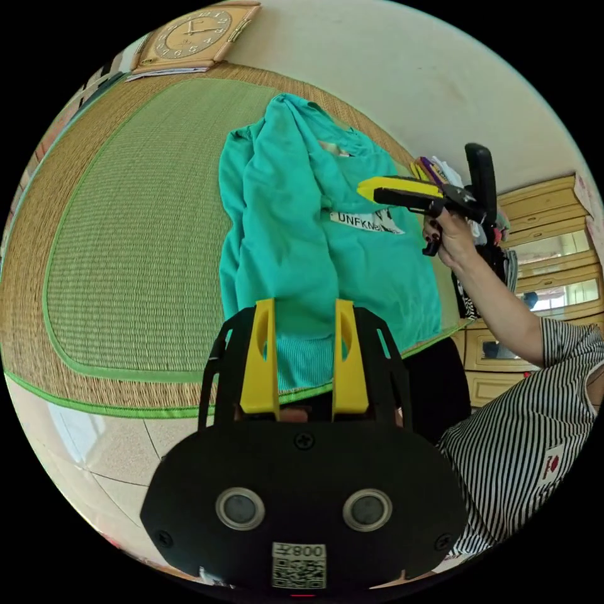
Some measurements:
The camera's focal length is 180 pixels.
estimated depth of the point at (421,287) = 0.45 m.
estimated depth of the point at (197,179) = 0.20 m.
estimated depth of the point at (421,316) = 0.41 m.
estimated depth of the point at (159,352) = 0.17 m.
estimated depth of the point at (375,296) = 0.33 m.
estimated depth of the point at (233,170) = 0.23 m.
